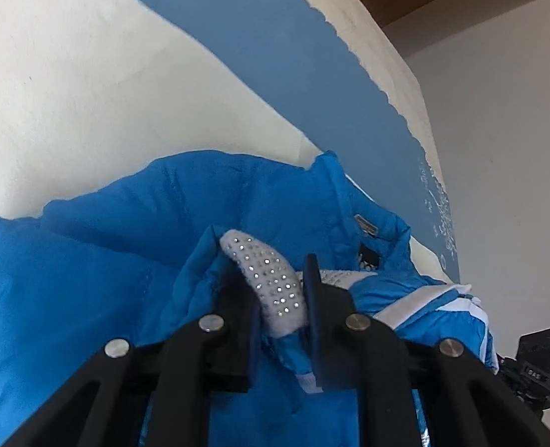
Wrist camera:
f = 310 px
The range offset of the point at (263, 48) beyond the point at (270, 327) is 15.7 centimeters.
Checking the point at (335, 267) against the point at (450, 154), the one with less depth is the point at (335, 267).
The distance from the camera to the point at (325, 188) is 23.9 centimeters.
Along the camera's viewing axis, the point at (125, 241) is 11.9 centimeters out.
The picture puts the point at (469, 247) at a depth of 104.6 centimeters.
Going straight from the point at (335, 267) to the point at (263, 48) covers 20.5 centimeters.
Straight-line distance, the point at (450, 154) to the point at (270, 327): 148.8 centimeters.
